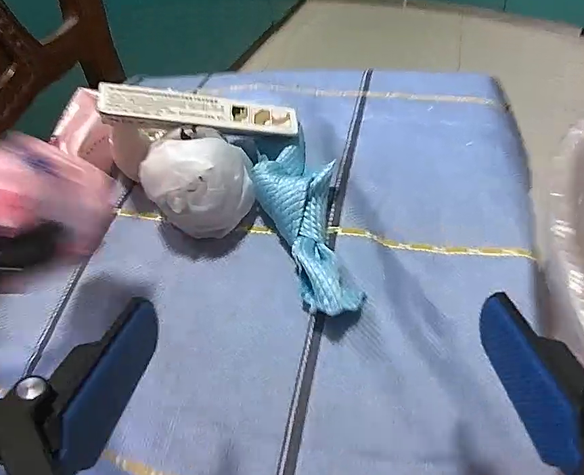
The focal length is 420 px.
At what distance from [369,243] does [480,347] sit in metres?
0.09

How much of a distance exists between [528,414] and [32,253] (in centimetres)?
15.2

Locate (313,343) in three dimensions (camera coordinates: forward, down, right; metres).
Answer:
(0.205, 0.054, 0.010)

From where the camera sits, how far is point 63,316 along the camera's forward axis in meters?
0.23

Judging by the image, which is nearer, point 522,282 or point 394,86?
point 522,282

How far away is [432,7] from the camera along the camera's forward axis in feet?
4.86

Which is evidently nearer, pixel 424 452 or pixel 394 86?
pixel 424 452

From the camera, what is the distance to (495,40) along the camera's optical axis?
1285 millimetres

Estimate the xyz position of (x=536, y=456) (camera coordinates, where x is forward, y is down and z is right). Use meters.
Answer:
(0.146, 0.104, 0.107)

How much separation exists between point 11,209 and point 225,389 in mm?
129

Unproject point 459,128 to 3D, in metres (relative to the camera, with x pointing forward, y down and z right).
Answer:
(0.291, -0.081, 0.128)

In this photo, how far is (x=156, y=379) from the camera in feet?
0.66

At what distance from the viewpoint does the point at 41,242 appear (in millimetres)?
126

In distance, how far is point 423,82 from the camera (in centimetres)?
33.6

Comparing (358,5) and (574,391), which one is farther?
(358,5)

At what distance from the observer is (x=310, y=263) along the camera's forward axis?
0.21 meters

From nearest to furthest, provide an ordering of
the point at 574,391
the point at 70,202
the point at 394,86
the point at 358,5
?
the point at 574,391, the point at 70,202, the point at 394,86, the point at 358,5

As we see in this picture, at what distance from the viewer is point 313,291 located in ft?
0.69

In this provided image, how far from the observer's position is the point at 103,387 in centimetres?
8.2

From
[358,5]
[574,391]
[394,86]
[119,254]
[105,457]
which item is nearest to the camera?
[574,391]

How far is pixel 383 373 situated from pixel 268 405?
0.184 ft

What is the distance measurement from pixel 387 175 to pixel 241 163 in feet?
0.33

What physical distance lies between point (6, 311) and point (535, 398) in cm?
29.4
